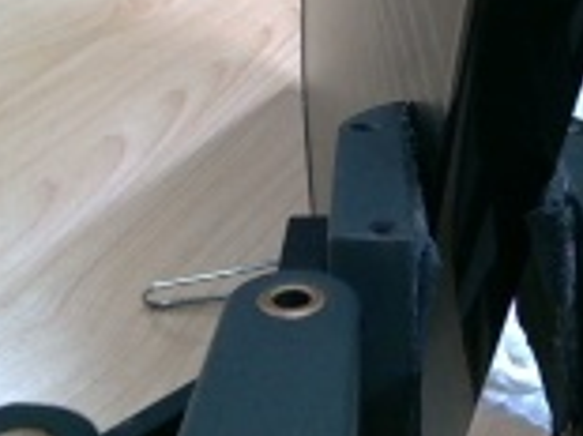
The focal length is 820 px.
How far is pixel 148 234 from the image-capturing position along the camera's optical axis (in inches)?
14.20

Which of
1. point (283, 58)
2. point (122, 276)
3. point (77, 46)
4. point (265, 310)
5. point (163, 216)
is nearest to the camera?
point (265, 310)

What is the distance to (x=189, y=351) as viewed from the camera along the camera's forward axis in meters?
0.331

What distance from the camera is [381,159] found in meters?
0.096

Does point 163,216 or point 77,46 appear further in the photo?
point 77,46

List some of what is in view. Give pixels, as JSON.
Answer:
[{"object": "small wire clip", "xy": [201, 283]}]

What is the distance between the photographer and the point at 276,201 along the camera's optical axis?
0.396m

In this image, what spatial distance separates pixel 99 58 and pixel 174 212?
10.1cm

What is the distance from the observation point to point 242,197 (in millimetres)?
391

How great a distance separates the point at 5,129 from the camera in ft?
1.224

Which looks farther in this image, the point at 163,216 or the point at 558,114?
the point at 163,216

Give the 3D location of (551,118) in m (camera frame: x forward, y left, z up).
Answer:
(0.079, -0.026, 0.010)

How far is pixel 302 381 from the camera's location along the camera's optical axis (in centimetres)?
6.6

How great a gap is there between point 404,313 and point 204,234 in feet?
0.963

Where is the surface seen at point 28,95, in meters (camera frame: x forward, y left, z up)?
(0.390, 0.120, 0.057)

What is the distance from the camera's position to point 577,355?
8.1 centimetres

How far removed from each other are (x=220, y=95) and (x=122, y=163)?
0.075m
